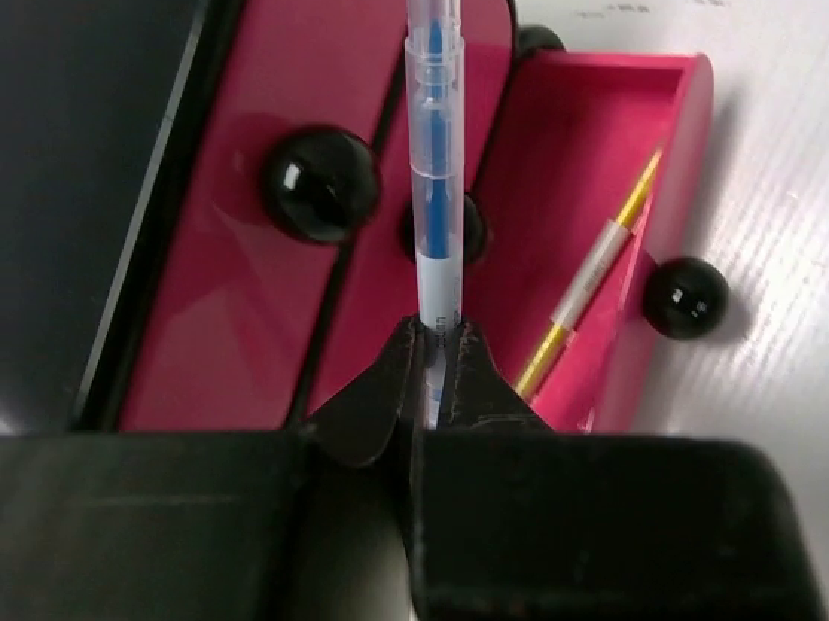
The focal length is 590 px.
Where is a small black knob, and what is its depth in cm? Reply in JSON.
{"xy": [686, 292], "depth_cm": 20.1}
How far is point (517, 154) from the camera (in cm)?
27.9
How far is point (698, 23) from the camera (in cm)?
25.8
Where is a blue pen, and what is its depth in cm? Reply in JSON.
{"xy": [435, 43], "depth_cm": 9.3}
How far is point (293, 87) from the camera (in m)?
0.147
